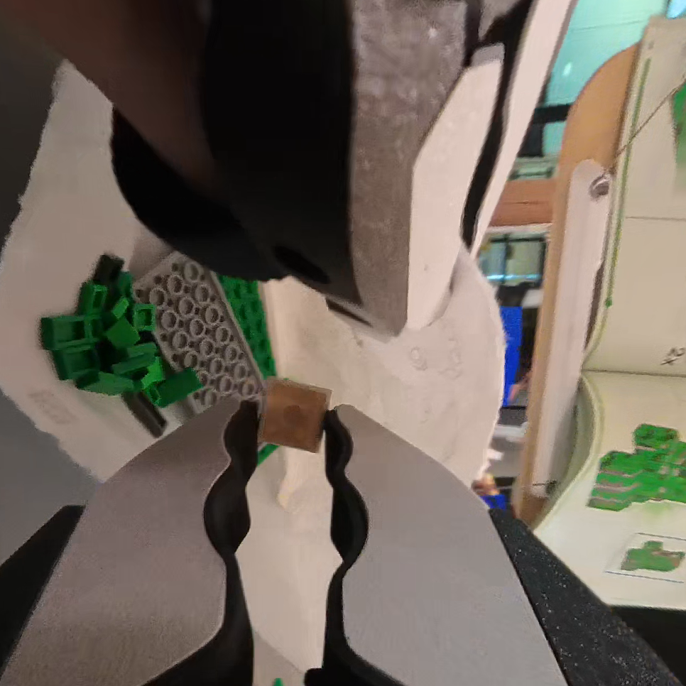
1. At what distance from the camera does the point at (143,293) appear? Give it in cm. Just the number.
16.6
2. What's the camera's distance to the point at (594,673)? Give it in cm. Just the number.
6.5
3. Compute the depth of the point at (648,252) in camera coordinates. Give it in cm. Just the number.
37.9
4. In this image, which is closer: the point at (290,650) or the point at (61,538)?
point at (61,538)
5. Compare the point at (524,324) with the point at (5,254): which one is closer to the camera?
point at (5,254)
